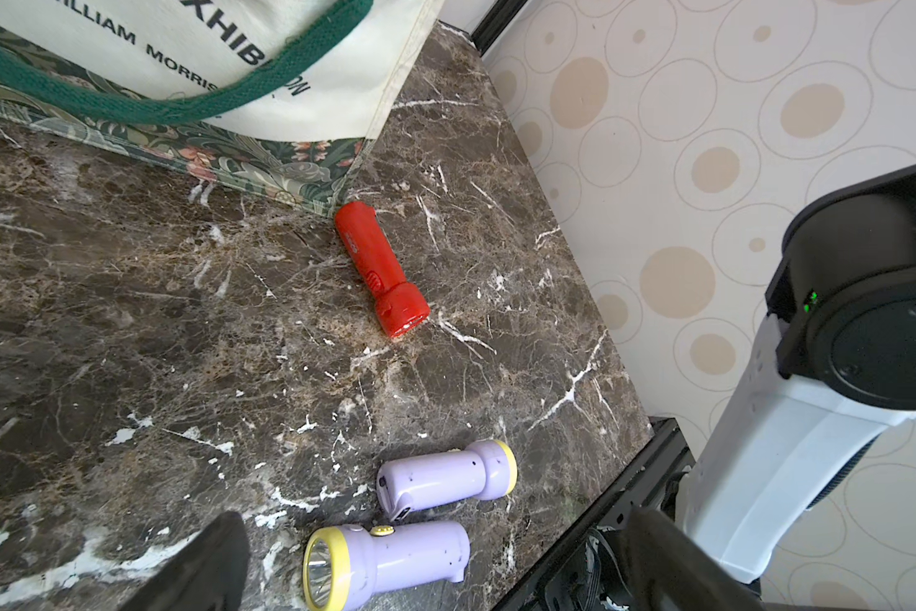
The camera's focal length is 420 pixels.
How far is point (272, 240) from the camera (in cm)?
35.6
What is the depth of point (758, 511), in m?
0.272
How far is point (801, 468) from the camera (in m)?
0.241
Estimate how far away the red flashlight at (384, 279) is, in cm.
36.6
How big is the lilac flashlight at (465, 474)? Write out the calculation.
Actual span ≈ 12.1 cm
Endpoints: (377, 495), (516, 463)
Apparent span = √((516 - 377)² + (495 - 463)²) = 143 px
